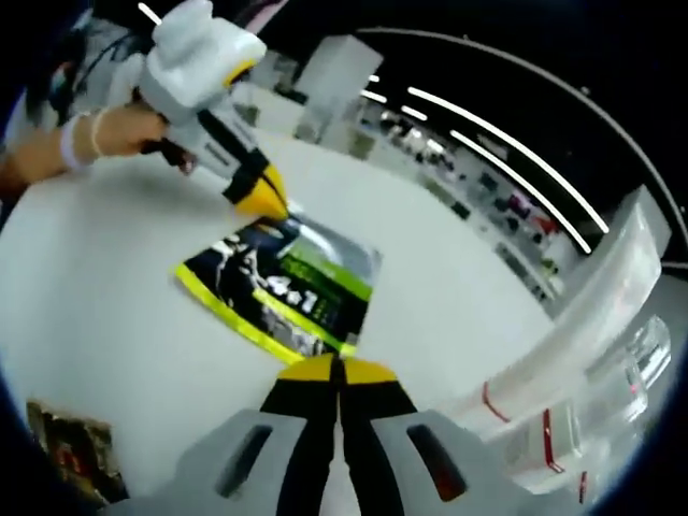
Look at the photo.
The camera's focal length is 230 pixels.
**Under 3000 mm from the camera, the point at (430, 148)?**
no

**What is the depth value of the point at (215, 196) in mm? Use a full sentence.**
From where the picture was taken, the point at (215, 196) is about 191 mm away.

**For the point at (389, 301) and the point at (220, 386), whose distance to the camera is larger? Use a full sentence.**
Of the point at (389, 301) and the point at (220, 386), the more remote from the camera is the point at (389, 301).

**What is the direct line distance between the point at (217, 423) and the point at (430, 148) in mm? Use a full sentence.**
Going straight from the point at (217, 423) to the point at (430, 148) covers 4659 mm.

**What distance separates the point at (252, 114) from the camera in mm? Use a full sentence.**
The picture puts the point at (252, 114) at a depth of 1482 mm.

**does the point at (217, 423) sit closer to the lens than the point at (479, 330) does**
yes

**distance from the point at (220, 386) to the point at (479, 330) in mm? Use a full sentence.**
The 3D distance between the point at (220, 386) and the point at (479, 330) comes to 280 mm.

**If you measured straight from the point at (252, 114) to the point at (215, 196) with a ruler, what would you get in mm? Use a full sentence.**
From the point at (252, 114) to the point at (215, 196) it is 1796 mm.

